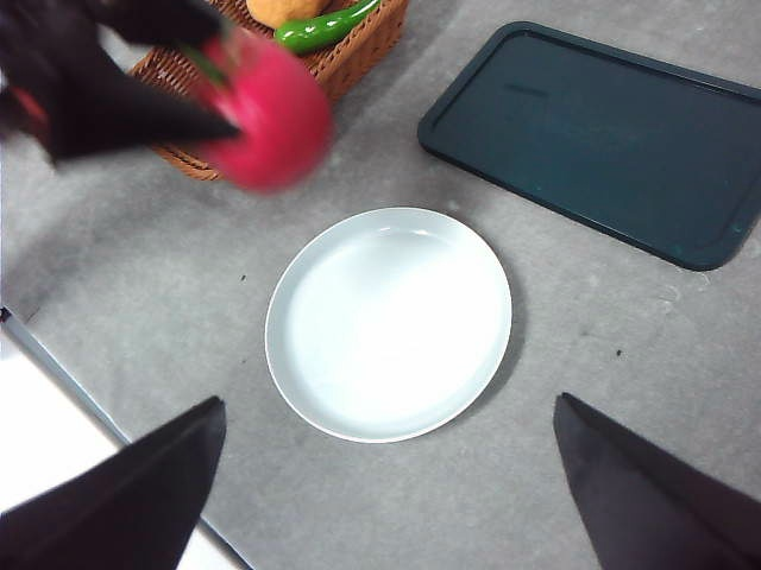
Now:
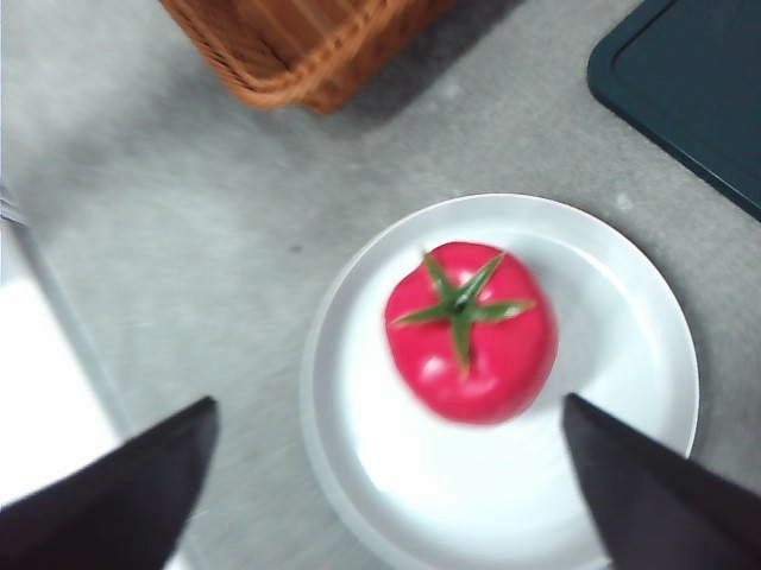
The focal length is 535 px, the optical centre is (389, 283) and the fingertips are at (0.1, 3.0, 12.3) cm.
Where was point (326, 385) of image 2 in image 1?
[282, 355]
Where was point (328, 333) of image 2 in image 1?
[278, 320]
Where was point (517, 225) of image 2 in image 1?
[391, 227]
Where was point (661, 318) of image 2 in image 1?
[484, 261]
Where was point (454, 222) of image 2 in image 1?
[351, 233]
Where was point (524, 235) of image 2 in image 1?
[397, 233]
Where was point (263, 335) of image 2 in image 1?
[225, 340]
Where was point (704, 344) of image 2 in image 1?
[513, 273]
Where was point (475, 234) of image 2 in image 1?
[366, 239]
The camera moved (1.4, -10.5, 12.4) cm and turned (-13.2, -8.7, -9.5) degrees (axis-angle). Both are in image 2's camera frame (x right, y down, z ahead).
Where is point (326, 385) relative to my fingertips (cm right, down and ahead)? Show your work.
Same point in image 1: (282, 355)
Lens distortion: small
Without the rotation = (282, 355) rotated by (13.2, 8.7, 9.5) degrees = (365, 220)
Shift in y = 220 - 385 = -165 px
Pixels from centre = 220 - 283 = -63 px
Depth = (focal length × move down - pixels from centre × move ahead) / shift = (535 × (-10.5) - (-63) × 12.4) / (-165) = (-5617.5 - (-781.2)) / (-165) = -4836.3 / (-165) = 29.3 cm
Right of the camera = (x - centre x) × depth / focal length = (326 - 389) × 29.3 / 535 = -3.5 cm
Down from the camera = (y - centre y) × depth / focal length = (385 - 283) × 29.3 / 535 = 5.6 cm
Offset = (right, down, depth) - fingertips = (-3.5, 5.6, 29.3) - (0.1, 3.0, 12.3) = (-3.6, 2.6, 17.0) cm
Between the fingers? no
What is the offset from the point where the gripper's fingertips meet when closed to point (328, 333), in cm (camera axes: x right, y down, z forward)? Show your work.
Same point in image 1: (278, 320)
Lens distortion: small
Without the rotation = (278, 320) rotated by (13.2, 8.7, 9.5) degrees = (366, 185)
Shift in y = 185 - 333 = -148 px
Pixels from centre = 185 - 283 = -98 px
Depth = (focal length × move down - pixels from centre × move ahead) / shift = (535 × (-10.5) - (-98) × 12.4) / (-148) = (-5617.5 - (-1215.2)) / (-148) = -4402.3 / (-148) = 29.7 cm
Right of the camera = (x - centre x) × depth / focal length = (328 - 389) × 29.7 / 535 = -3.4 cm
Down from the camera = (y - centre y) × depth / focal length = (333 - 283) × 29.7 / 535 = 2.8 cm
Offset = (right, down, depth) - fingertips = (-3.4, 2.8, 29.7) - (0.1, 3.0, 12.3) = (-3.5, -0.2, 17.4) cm
Between the fingers? no
